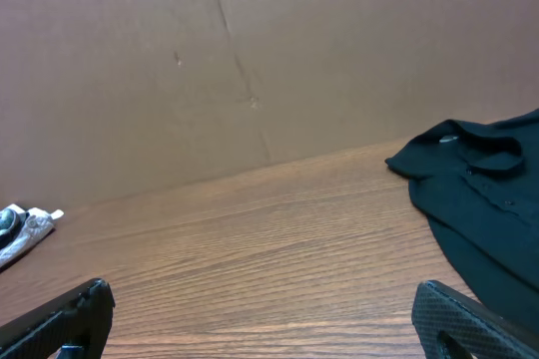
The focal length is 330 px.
Lateral offset direction of the black cloth at <483, 170> relative to the TCP: left or right?
right
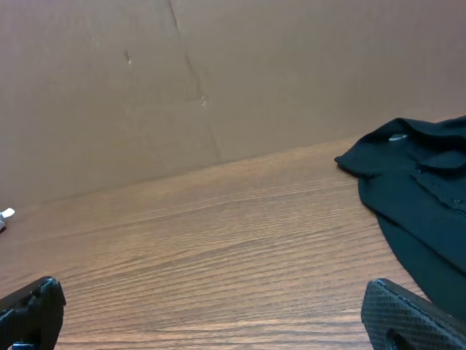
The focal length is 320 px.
Lateral offset direction of the black cloth at <432, 168> relative to the TCP: left or right?
right
